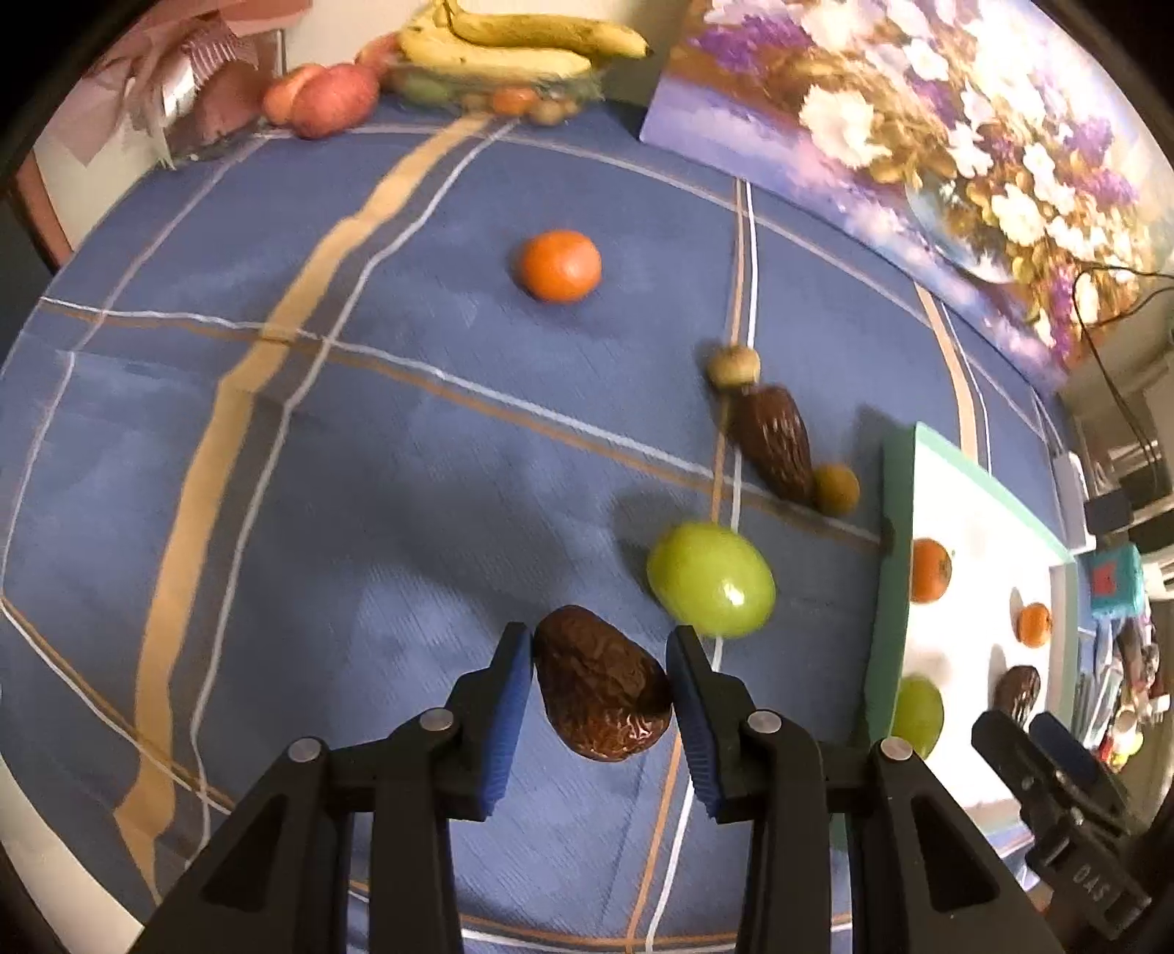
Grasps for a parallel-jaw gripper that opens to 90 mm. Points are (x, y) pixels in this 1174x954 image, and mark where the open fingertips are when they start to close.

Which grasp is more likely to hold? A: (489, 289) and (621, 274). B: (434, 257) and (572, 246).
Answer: A

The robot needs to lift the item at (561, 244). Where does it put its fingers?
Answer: [[500, 269], [618, 290]]

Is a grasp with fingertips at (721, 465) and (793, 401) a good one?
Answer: Yes

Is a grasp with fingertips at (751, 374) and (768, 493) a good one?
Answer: No

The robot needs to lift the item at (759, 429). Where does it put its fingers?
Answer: [[740, 478], [826, 449]]

